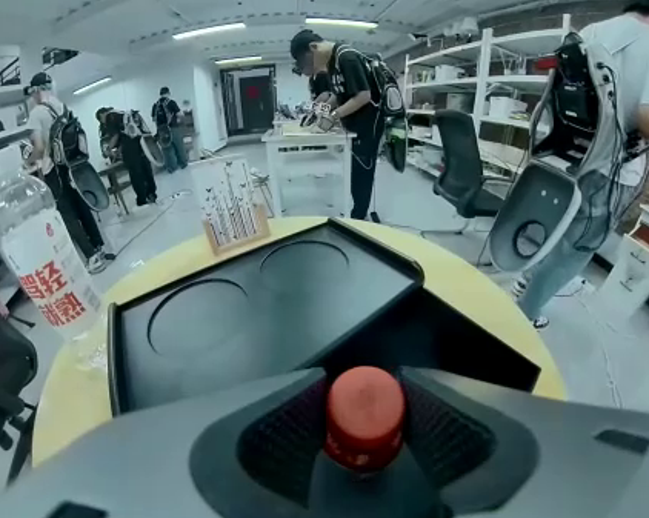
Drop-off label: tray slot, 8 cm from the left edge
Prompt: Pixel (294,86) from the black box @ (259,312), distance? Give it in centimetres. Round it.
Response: 601cm

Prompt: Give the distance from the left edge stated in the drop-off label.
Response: 8 cm

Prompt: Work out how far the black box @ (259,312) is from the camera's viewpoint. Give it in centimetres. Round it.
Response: 17cm

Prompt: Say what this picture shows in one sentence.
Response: It shows a gripper's view of a round table in a busy workroom, with people wearing backpack-like equipment in the background.

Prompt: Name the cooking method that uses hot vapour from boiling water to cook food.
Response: Steaming

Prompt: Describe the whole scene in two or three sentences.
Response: A black tray with two circular outlines sits on a round yellow table, with a gripper holding something red in the foreground. Behind it is a bright workroom where several people wearing backpack-like gear stand around, some of them at tables. White shelves and an office chair are on the right.

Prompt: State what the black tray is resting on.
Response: The black tray is on the round yellow table.

